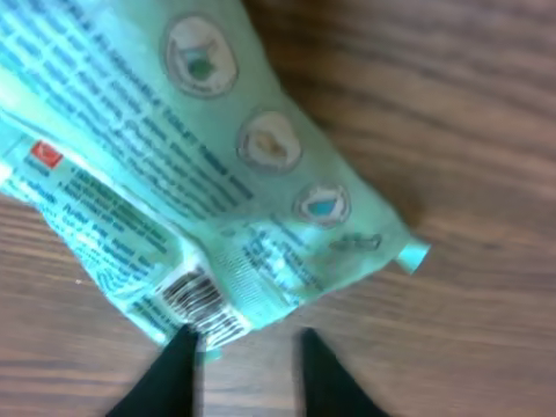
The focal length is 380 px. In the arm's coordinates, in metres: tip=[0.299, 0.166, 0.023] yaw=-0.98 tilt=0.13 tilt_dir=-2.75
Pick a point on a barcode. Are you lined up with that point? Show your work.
Barcode: pixel (194, 297)
Where the gripper would land: (258, 325)
Gap right in the picture ≈ -0.017 m
Gap up in the picture ≈ 0.011 m
Picture right, in the arm's axes = (cos(yaw), sin(yaw)) = (cos(-0.98), sin(-0.98)) = (0.557, -0.830)
Picture up, in the arm's axes = (-sin(yaw), cos(yaw)) = (0.830, 0.557)
Move = gap right × picture right + gap up × picture up = -0.017 × (0.557, -0.830) + 0.011 × (0.830, 0.557) = (0.000, 0.020) m
Target = tip + move = (0.299, 0.166) + (0.000, 0.020) = (0.299, 0.186) m
Length of the move = √(0.000² + 0.020²) = 0.02000 m
Lined up (within 0.02 m)? 0.02000 ≥ 0.02, so no
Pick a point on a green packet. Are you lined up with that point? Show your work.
Green packet: pixel (108, 105)
Where the gripper would land: (258, 325)
Gap right in the picture ≈ -0.025 m
Gap up in the picture ≈ 0.061 m
Picture right, in the arm's axes = (cos(yaw), sin(yaw)) = (cos(-0.98), sin(-0.98)) = (0.557, -0.830)
Picture up, in the arm's axes = (-sin(yaw), cos(yaw)) = (0.830, 0.557)
Move = gap right × picture right + gap up × picture up = -0.025 × (0.557, -0.830) + 0.061 × (0.830, 0.557) = (0.037, 0.055) m
Target = tip + move = (0.299, 0.166) + (0.037, 0.055) = (0.336, 0.221) m
Length of the move = √(0.037² + 0.055²) = 0.066 m
Lined up (within 0.02 m)? 0.066 ≥ 0.02, so no
